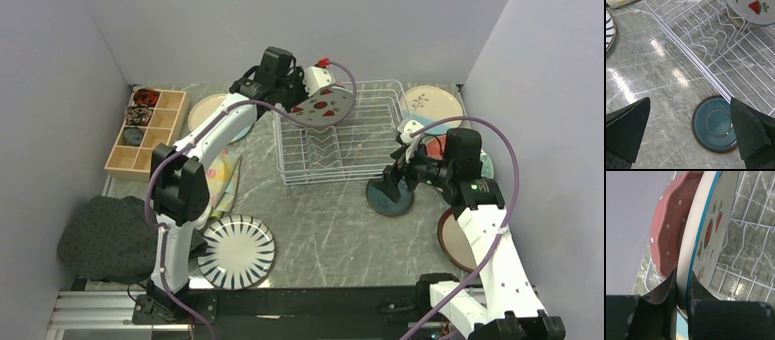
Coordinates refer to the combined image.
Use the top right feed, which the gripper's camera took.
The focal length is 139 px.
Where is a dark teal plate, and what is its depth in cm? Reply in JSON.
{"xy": [714, 123], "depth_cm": 34.8}
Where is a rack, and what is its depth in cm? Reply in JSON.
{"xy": [748, 56], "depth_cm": 40.1}
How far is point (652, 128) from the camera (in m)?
0.34
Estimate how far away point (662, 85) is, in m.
0.37
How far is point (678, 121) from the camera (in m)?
0.35
